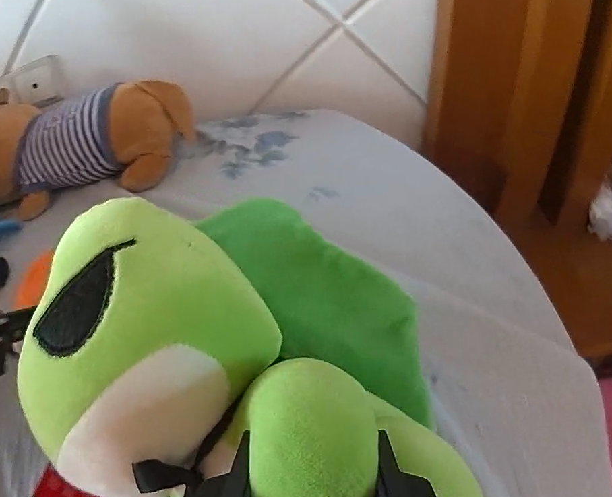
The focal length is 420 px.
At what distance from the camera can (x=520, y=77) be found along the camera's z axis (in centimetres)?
54.0

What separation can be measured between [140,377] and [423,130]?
2.170 feet

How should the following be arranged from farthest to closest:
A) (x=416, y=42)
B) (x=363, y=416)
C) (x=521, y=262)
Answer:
(x=416, y=42), (x=521, y=262), (x=363, y=416)

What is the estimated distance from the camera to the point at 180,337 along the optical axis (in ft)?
0.362

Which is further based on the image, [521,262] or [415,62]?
[415,62]

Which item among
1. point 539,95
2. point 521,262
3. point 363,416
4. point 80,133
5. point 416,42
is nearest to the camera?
point 363,416

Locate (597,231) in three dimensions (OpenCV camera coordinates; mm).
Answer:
(571, -64, 677)

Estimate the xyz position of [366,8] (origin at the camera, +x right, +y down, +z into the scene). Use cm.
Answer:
(9.0, -39.1, 58.1)

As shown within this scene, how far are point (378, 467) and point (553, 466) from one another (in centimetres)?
22.7

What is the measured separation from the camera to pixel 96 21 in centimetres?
52.9

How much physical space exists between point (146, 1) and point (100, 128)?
9.74 inches

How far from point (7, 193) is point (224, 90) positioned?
0.374 metres

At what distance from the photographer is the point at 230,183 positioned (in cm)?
49.3

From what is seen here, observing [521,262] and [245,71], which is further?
[245,71]

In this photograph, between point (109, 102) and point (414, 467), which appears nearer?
point (414, 467)

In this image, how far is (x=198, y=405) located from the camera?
0.113m

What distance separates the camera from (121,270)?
10.8cm

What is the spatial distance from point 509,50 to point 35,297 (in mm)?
658

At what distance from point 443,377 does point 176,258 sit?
0.777 feet

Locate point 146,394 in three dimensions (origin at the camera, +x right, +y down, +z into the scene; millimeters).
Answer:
(-46, 40, 106)

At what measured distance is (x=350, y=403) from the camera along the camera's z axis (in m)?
0.103

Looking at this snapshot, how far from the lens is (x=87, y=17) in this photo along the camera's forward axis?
520 mm

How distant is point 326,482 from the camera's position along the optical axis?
8.4cm
